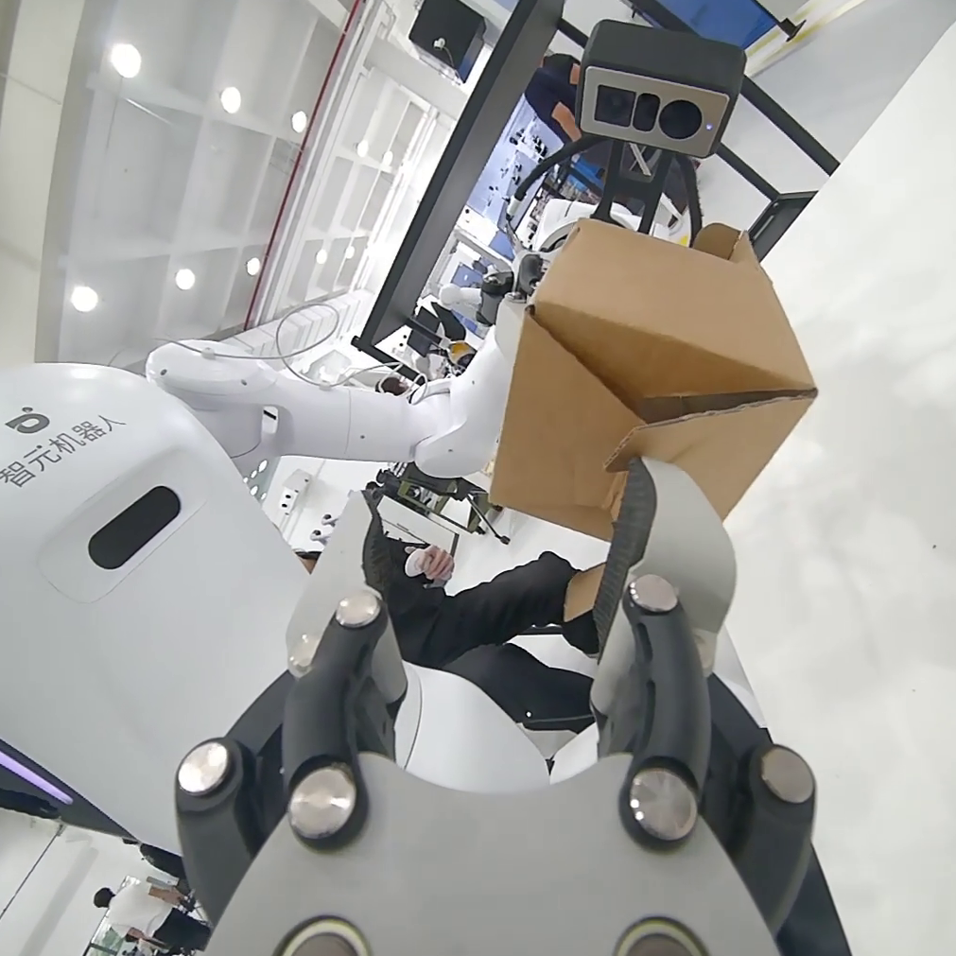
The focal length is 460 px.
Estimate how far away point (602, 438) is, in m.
0.13
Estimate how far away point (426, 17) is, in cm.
318.9
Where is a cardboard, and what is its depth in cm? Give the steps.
Position in the image: (651, 347)
Endpoints: (517, 353), (806, 410)
Span in pixels = √((806 − 517)² + (410 − 353)²) = 295 px
Real span ≈ 7.4 cm
Distance from the camera = focal length × real span ÷ span in pixels = 460 × 7.4 ÷ 295 = 11.5 cm
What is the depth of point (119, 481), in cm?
27.4
